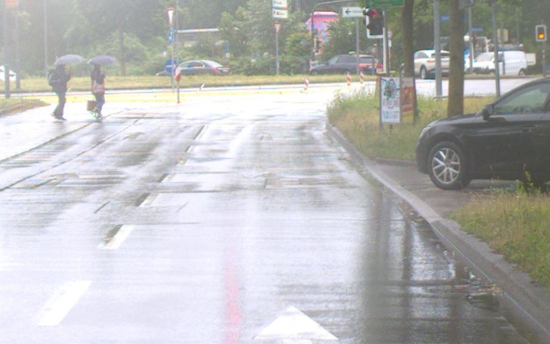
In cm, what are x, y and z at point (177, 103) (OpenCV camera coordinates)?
(-332, -231, 7897)

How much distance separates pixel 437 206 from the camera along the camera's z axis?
26424mm

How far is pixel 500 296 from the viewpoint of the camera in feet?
55.1

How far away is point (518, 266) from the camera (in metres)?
17.6

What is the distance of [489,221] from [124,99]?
2279 inches

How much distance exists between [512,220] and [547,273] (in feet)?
15.4

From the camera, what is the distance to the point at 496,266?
18.3 meters

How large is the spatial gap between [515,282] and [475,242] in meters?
3.34

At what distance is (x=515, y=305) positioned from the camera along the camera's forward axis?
15.9 meters

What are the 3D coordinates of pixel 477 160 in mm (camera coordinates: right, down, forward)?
(2492, -145, 28564)

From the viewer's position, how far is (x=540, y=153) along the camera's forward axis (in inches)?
536

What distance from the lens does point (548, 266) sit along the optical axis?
54.5 ft

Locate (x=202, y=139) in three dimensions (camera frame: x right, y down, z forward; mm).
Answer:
(-2449, -1070, 78216)

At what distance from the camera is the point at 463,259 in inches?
783

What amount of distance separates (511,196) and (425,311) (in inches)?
865

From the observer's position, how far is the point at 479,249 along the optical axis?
20030 mm
